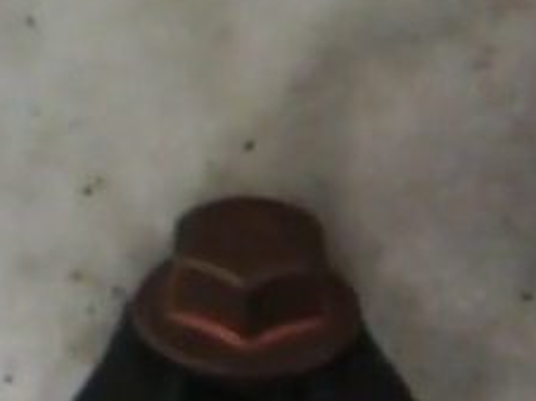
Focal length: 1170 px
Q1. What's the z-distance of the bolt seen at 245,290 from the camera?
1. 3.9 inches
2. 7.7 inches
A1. 1. 3.9 inches

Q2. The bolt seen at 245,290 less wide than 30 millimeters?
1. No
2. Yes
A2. 2. Yes

